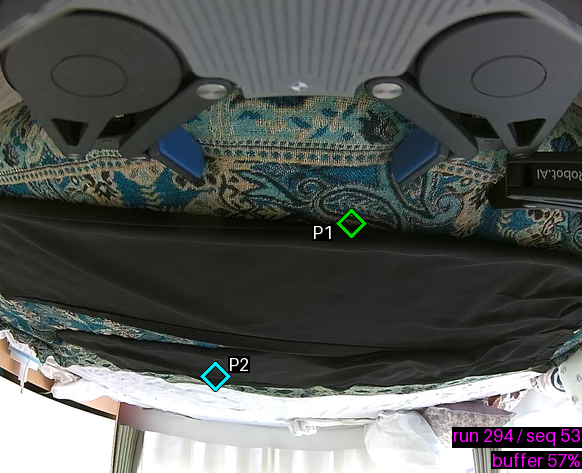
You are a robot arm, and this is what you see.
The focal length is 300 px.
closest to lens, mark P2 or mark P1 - mark P1
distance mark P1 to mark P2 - 46.0 cm
